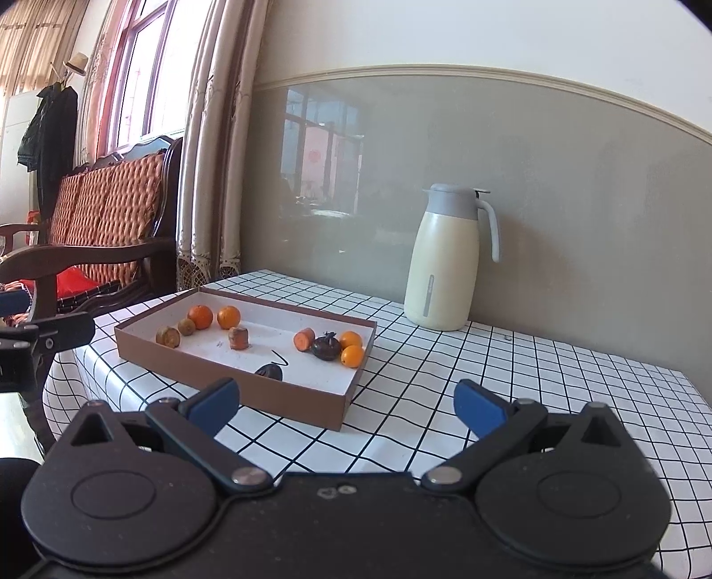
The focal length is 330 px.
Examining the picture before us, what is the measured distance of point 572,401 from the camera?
1.300ft

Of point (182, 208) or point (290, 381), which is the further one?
point (182, 208)

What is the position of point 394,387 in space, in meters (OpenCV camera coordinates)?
(0.061, 0.111, 0.422)

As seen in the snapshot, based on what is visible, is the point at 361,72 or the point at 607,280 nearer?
the point at 607,280

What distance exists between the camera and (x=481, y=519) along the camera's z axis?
44 mm

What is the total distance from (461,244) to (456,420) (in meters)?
0.328

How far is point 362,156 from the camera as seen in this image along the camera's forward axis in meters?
0.739

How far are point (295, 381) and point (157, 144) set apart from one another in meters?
1.080

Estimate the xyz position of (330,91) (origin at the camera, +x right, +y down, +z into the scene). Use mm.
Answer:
(-45, -544, 734)

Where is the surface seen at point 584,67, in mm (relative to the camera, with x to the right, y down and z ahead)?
(525, -524, 450)

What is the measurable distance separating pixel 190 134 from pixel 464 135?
71.8cm

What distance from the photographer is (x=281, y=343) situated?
1.633ft

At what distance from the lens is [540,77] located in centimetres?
50.2

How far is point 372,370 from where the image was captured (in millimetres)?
460

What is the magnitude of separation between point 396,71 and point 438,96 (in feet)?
0.416

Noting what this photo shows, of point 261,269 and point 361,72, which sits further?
point 261,269

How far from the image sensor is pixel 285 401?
12.98 inches

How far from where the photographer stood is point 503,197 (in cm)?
61.8

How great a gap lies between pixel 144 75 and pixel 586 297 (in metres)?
2.292

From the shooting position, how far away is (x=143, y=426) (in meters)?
0.073

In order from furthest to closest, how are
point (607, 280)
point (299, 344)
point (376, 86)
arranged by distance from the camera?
point (376, 86)
point (607, 280)
point (299, 344)

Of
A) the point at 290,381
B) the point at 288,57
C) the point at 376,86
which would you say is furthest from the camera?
the point at 288,57

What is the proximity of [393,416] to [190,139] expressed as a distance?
872mm
